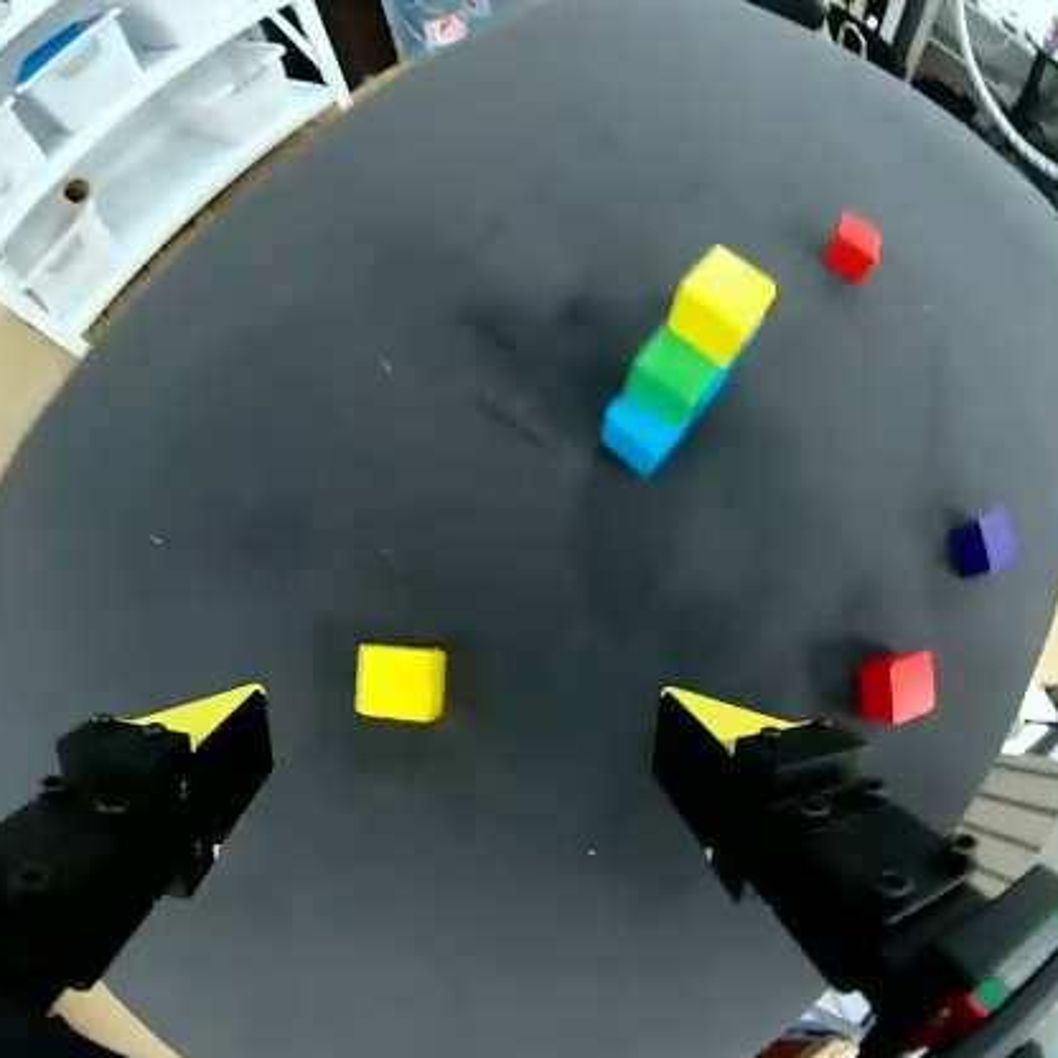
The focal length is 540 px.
Can I get the width of the yellow cube seen at (398,680)? Give it in cm. Roughly is fine. Say it as you would aloud.
Answer:
Four centimetres
